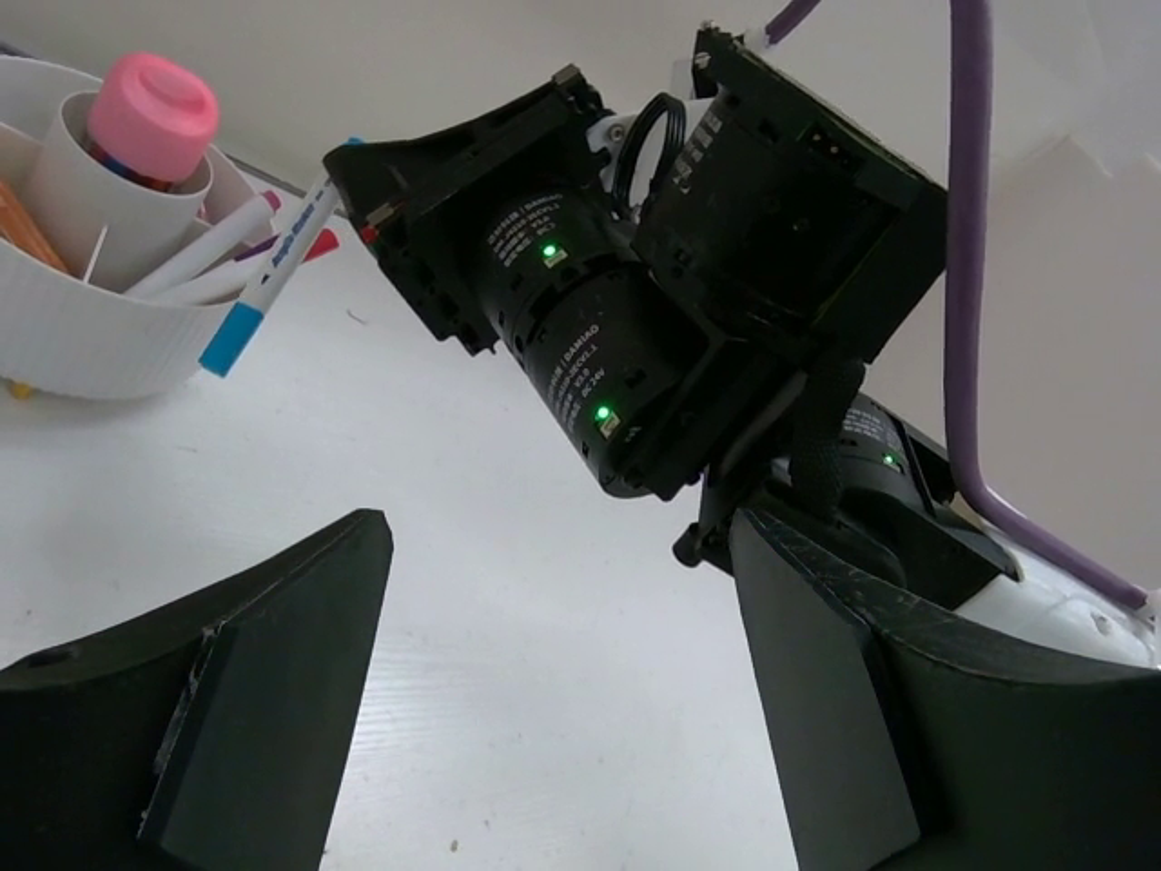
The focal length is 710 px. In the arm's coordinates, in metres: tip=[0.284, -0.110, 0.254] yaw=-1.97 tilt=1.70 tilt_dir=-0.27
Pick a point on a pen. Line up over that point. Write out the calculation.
Pen: pixel (260, 207)
Spot straight below the gripper: (139, 854)
Gap right in the image ≈ -0.099 m (measured parallel to the ground, though from here the point appears right of the landing spot)
Gap up in the image ≈ 0.244 m
Image right, in the arm's axes = (cos(yaw), sin(yaw)) = (cos(-1.97), sin(-1.97)) = (-0.389, -0.921)
Image up, in the arm's axes = (-sin(yaw), cos(yaw)) = (0.921, -0.389)
Move = gap right × image right + gap up × image up = -0.099 × (-0.389, -0.921) + 0.244 × (0.921, -0.389) = (0.263, -0.004) m
New position = tip + move = (0.284, -0.110) + (0.263, -0.004) = (0.547, -0.114) m
Length of the move = √(0.263² + (-0.004)²) = 0.263 m
Lined up before moving (within 0.02 m)? 0.263 ≥ 0.02, so no
